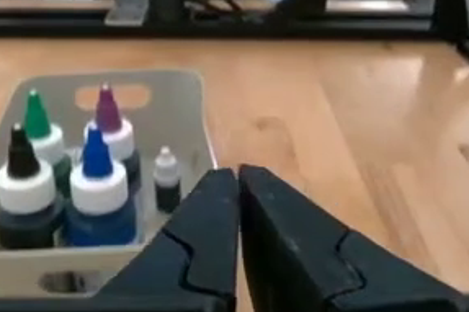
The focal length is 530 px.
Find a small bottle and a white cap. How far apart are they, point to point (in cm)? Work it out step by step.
Small bottle: pixel (26, 196), depth: about 25.1 cm
White cap: pixel (165, 170), depth: about 36.5 cm
Offset across the image: about 6.3 cm
Depth offset = 36.5 - 25.1 = 11.4 cm
Total distance = sqrt(offset across the image^2 + depth offset^2) = sqrt(6.3^2 + 11.4^2) = 13.0 cm
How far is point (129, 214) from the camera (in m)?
0.26
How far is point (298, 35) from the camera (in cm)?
69.2
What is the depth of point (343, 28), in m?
0.69
